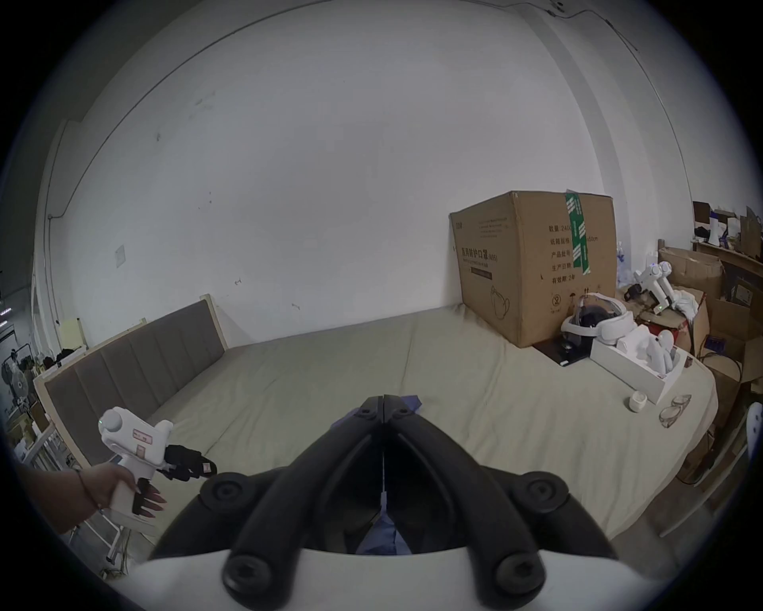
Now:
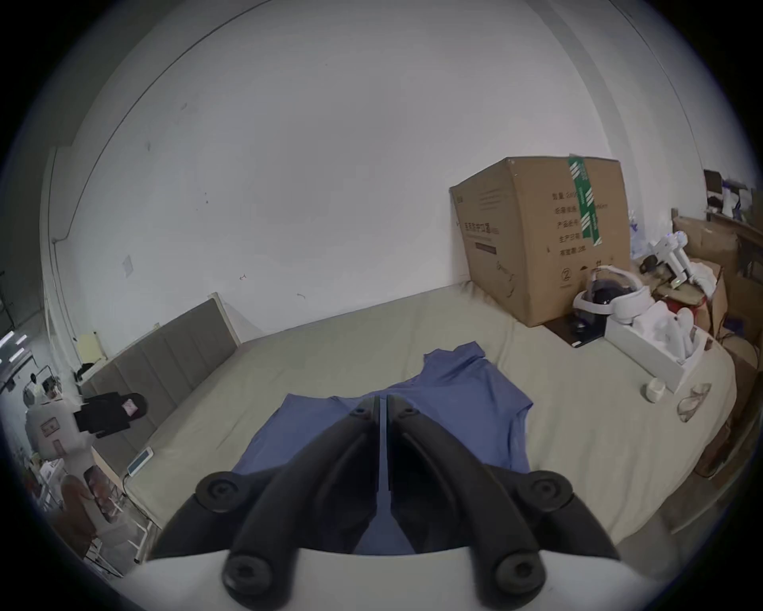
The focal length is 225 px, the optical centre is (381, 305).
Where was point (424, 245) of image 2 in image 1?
[421, 267]
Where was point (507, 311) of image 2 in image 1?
[498, 333]
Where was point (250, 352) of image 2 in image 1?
[239, 358]
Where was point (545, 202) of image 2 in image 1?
[541, 233]
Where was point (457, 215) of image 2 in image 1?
[454, 240]
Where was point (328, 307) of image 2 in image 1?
[321, 319]
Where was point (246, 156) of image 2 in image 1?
[255, 160]
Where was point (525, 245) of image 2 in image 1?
[520, 272]
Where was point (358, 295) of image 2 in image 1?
[352, 310]
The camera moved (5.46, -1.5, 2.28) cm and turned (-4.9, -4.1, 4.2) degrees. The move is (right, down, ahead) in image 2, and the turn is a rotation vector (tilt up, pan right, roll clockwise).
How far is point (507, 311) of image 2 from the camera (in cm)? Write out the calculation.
In image 1: (498, 333)
Lens distortion: too large to triangulate
Depth by eye ≈ 72.7 cm
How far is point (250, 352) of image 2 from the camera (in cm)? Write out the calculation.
In image 1: (239, 358)
Lens distortion: too large to triangulate
Depth by eye ≈ 109.3 cm
